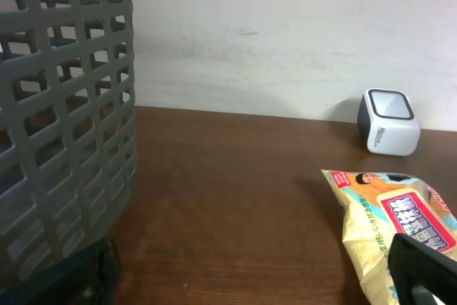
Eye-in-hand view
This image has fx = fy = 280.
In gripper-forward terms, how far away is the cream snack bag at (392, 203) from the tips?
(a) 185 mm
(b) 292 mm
a

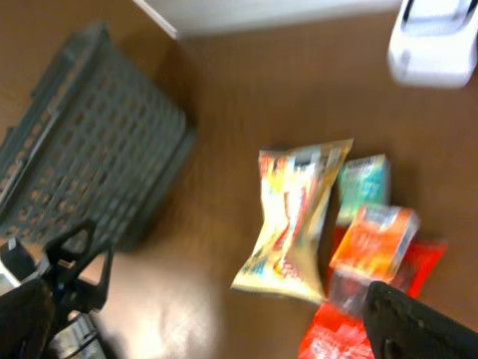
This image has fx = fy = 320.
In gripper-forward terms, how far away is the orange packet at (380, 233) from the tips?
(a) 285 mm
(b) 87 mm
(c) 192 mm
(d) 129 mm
c

